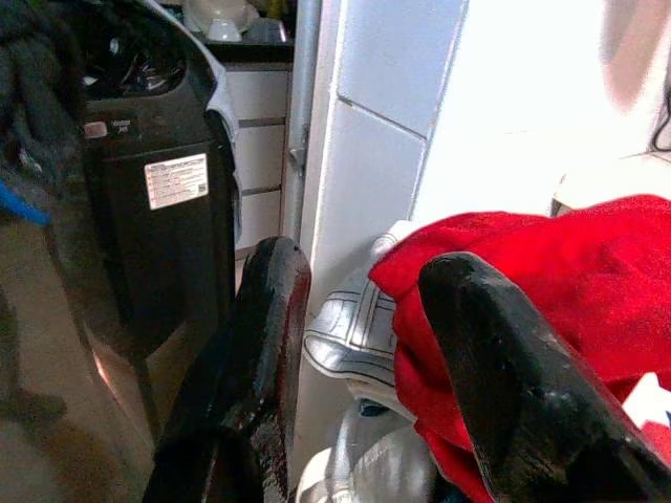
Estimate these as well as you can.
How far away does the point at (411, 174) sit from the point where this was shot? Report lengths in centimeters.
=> 31.5 cm
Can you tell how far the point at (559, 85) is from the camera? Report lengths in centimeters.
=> 32.4 cm
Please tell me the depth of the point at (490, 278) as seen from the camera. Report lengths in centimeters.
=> 8.1 cm
